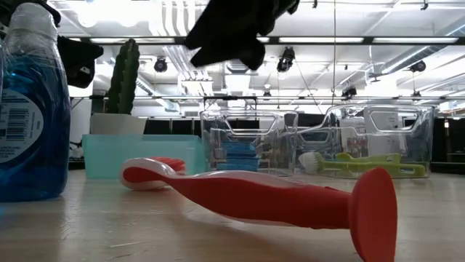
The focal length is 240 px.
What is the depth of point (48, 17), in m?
0.374
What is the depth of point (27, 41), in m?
0.323
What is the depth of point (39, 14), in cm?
35.9
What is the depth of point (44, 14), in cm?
36.7
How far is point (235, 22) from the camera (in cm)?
22.9
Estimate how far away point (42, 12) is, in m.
0.362
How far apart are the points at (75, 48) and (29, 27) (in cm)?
7.9
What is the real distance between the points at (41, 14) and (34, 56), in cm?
8.9
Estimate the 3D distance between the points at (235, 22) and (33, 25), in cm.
33.1
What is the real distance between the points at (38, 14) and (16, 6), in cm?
2.6
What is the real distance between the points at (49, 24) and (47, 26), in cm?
0.4
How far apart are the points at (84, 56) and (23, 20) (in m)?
0.099
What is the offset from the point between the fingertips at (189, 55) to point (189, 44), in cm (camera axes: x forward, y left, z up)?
-2.0, -0.4, 0.5
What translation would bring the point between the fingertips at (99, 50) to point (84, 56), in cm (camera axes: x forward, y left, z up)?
-0.8, 1.7, -1.1
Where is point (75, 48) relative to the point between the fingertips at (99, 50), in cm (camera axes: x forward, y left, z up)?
-1.1, 2.9, -0.1
